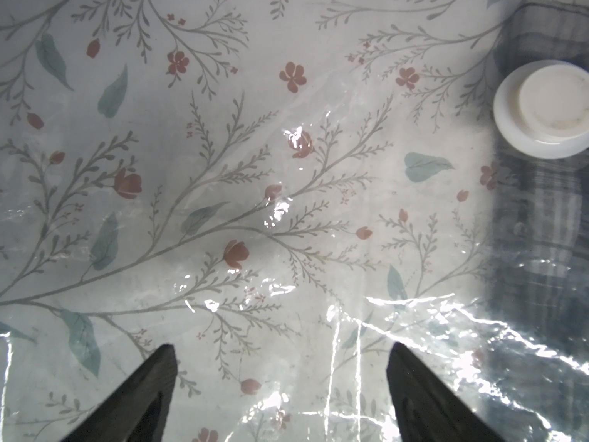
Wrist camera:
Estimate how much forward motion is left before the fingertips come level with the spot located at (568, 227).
7.0cm
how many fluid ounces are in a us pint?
there are 16 us fluid ounces in a us pint.
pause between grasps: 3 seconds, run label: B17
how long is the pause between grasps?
3 seconds
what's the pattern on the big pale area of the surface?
it has branching stems with small reddish flowers and grey-green leaves.
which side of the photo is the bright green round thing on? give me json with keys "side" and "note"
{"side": "right", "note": "the round thing is white, not bright green"}
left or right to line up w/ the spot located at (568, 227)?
right
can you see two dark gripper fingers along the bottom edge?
yes, both are visible
